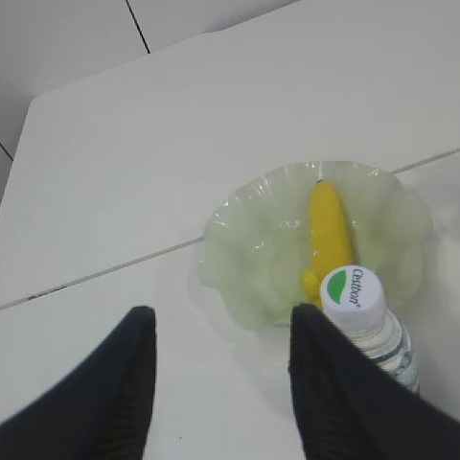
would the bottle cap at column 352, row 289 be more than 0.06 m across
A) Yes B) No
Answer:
B
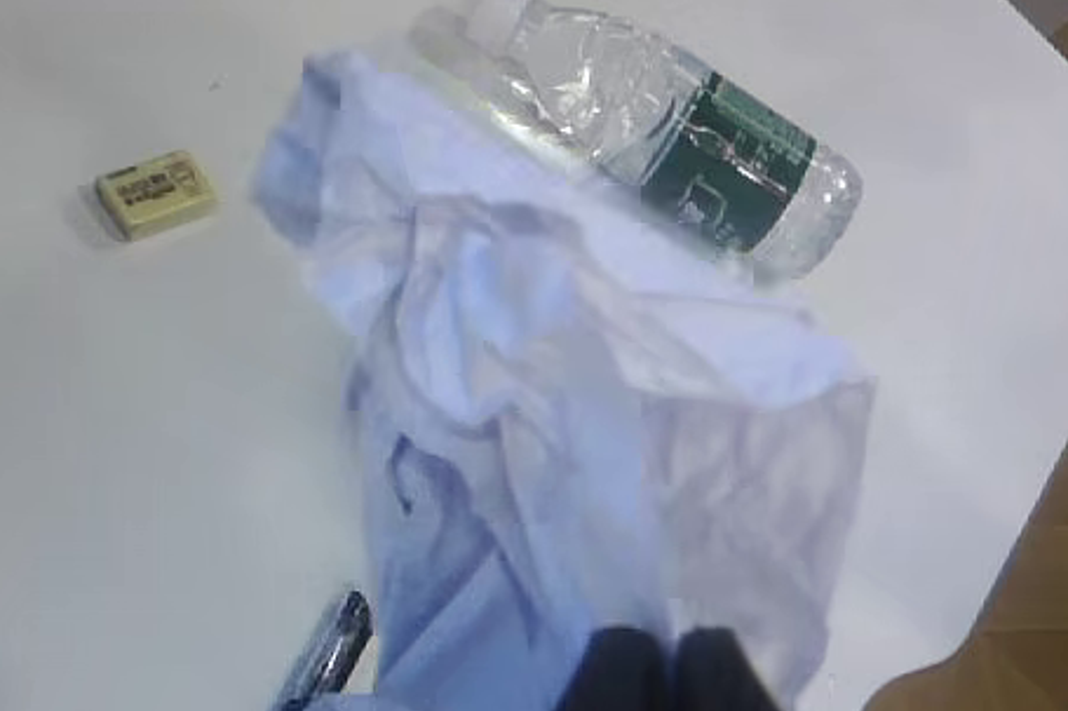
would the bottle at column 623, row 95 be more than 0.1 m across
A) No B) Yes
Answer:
A
